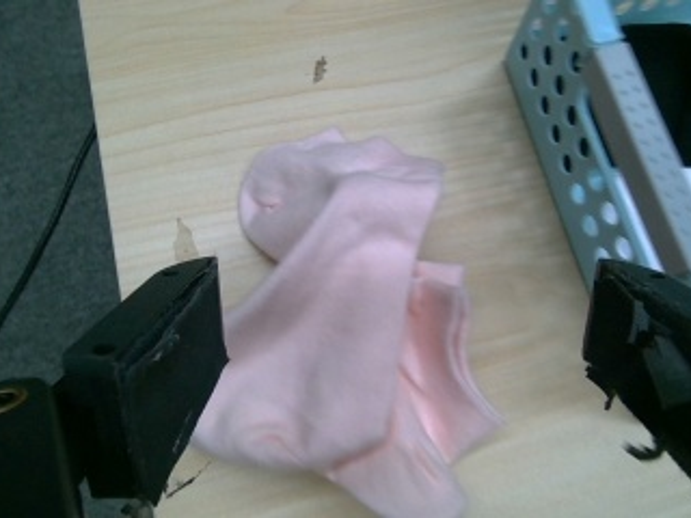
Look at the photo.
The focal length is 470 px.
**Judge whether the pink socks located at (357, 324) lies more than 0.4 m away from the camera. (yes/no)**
No.

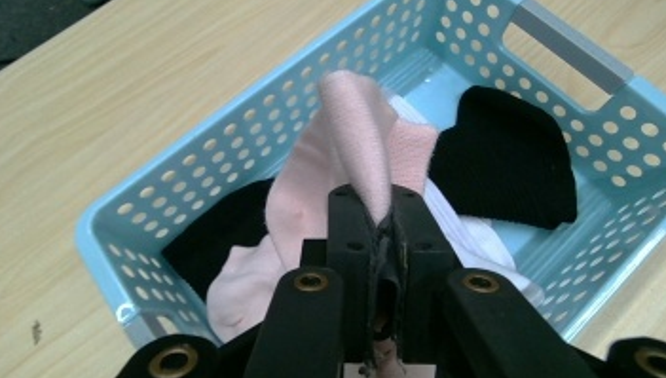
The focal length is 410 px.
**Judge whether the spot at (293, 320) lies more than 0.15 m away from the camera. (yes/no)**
No.

